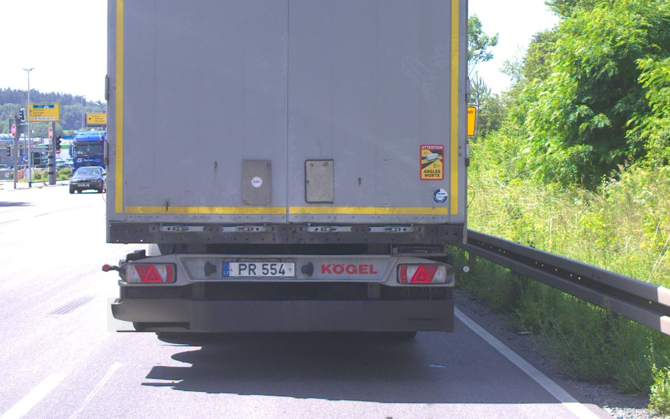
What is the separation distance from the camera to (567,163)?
95.3 ft

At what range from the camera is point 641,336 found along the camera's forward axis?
1049cm

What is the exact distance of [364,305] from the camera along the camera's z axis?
1087 centimetres

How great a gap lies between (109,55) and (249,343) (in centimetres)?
364

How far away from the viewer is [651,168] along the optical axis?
2660cm

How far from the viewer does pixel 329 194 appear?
32.3 ft

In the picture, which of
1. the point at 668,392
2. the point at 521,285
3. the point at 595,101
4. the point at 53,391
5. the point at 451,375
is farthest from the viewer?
the point at 595,101

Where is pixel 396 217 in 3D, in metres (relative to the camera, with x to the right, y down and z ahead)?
(0.43, 0.05, 9.71)

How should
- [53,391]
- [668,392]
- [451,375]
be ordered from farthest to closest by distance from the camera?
1. [451,375]
2. [53,391]
3. [668,392]

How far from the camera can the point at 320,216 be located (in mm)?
9697

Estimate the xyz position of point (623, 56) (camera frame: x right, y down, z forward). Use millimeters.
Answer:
(5964, -3143, 28724)

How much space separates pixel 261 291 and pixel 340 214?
58.7 inches

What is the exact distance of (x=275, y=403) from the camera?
927 centimetres

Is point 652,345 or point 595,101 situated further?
point 595,101

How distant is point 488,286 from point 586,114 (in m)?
11.7

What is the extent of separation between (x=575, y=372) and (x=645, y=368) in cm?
69

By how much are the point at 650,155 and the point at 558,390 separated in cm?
2005

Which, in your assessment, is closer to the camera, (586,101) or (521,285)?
(521,285)

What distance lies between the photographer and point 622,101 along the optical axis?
95.8ft

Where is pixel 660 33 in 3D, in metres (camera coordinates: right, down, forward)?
(6.79, -3.66, 29.03)

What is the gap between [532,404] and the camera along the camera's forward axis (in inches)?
367

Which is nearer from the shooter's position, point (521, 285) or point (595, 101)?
point (521, 285)

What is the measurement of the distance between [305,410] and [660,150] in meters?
20.5
